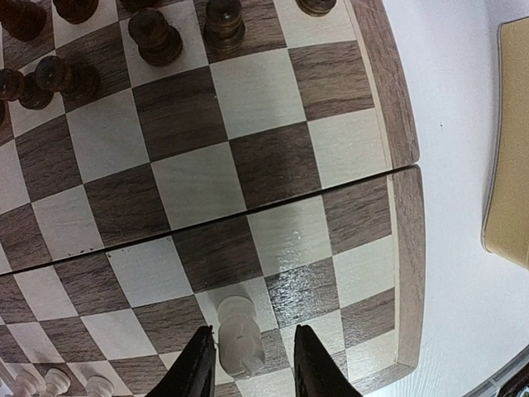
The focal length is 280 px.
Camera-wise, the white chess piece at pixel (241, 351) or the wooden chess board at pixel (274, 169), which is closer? white chess piece
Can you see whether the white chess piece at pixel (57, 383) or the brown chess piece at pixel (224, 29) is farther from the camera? white chess piece
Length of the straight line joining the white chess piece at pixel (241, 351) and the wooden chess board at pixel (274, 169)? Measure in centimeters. 6.6
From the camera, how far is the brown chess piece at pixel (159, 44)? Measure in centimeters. 7.8
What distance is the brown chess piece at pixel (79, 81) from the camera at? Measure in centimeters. 8.2
